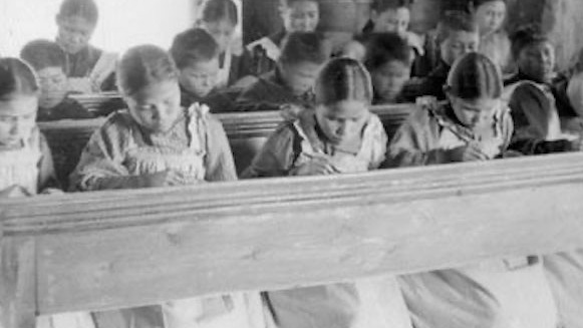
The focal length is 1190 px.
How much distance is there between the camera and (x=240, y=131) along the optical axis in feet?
13.9

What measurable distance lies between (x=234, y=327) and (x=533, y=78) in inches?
109

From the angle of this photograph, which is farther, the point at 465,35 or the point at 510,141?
the point at 465,35

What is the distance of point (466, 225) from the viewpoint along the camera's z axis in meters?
3.16

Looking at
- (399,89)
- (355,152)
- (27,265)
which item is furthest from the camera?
(399,89)

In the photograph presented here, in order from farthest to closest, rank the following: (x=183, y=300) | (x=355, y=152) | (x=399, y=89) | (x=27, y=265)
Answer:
(x=399, y=89), (x=355, y=152), (x=183, y=300), (x=27, y=265)

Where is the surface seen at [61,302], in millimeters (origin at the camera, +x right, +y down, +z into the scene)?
(-513, 309, 2672)

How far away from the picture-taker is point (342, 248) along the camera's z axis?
9.87 ft

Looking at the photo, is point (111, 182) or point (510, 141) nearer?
point (111, 182)

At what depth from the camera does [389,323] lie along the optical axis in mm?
3466

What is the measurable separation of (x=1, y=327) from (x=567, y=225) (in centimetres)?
160

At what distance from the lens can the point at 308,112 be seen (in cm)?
373

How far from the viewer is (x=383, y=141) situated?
3871mm

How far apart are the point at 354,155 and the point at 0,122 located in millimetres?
1089

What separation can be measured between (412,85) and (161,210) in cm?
290

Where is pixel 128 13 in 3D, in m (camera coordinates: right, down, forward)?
(-1.09, -1.01, 7.99)

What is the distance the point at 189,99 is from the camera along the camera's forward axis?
4.78 meters

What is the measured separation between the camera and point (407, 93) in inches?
214

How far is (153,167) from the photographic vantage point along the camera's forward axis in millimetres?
3546

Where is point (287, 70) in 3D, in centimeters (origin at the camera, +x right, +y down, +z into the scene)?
(-2, -39, 498)

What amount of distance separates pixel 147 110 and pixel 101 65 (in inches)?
115

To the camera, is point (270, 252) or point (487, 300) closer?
point (270, 252)

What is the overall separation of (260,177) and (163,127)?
0.34 m
